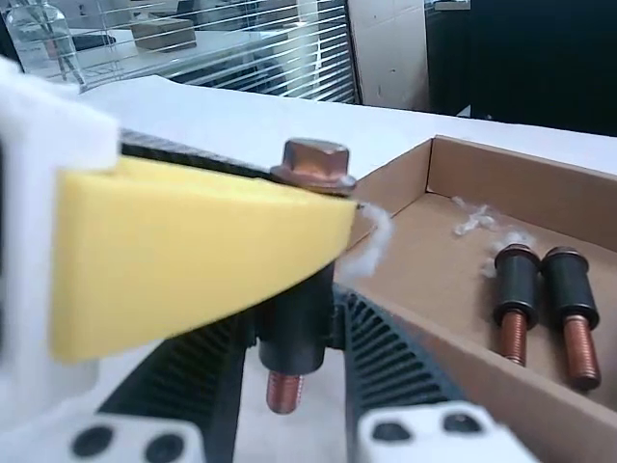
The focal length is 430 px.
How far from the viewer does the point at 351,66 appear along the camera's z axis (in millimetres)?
1369

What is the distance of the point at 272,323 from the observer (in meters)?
0.116

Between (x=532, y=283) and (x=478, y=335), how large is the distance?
35 millimetres

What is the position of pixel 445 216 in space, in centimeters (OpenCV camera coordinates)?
(8.2, -1.0, 28.0)

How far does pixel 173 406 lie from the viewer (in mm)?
82

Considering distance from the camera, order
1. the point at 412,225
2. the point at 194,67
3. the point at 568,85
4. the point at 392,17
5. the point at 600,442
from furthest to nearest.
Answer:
the point at 392,17
the point at 194,67
the point at 568,85
the point at 412,225
the point at 600,442

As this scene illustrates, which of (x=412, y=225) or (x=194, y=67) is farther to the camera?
(x=194, y=67)

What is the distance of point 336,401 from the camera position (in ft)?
0.571

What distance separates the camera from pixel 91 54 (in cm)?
86.9

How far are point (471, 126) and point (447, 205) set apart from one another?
7.41 inches

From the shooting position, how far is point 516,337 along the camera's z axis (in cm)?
17.8

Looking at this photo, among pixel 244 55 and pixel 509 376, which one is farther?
pixel 244 55

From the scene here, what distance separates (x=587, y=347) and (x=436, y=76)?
1.857 m

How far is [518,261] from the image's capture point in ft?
0.693

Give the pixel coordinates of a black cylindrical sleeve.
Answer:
(289, 352)

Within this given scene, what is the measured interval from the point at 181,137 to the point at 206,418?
44.1 centimetres

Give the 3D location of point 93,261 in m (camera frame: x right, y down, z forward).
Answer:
(-0.029, 0.004, 0.056)

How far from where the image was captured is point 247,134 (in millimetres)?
469
